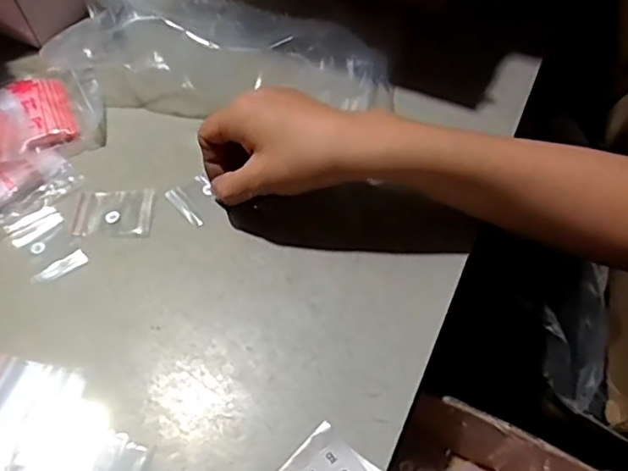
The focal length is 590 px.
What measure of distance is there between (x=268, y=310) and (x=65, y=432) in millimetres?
143

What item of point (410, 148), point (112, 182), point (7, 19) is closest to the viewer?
point (410, 148)

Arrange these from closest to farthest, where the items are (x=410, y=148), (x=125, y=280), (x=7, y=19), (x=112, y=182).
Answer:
1. (x=410, y=148)
2. (x=125, y=280)
3. (x=112, y=182)
4. (x=7, y=19)

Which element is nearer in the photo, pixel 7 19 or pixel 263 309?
pixel 263 309

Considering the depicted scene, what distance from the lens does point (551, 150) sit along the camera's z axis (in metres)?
0.38

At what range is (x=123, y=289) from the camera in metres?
0.41

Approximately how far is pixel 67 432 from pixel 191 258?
136mm

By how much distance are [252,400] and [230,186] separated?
142 millimetres

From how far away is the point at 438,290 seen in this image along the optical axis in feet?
1.32

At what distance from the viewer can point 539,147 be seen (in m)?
0.38

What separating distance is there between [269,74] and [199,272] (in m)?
0.19

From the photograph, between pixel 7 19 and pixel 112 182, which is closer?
pixel 112 182

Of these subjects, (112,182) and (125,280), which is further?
(112,182)

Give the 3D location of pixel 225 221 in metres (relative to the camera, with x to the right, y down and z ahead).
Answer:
(-0.066, -0.010, 0.436)

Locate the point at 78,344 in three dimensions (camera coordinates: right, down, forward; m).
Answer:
(-0.153, 0.071, 0.382)

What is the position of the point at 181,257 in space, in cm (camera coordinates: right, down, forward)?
(-9.5, 1.6, 42.1)

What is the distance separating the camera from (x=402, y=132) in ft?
1.23

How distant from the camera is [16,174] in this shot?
44.1 cm

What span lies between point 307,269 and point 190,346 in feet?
0.31

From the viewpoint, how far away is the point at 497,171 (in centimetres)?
36.9

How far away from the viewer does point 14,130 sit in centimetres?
45.3

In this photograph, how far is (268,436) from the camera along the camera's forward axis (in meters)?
0.35

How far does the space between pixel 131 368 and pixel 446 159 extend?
0.24m
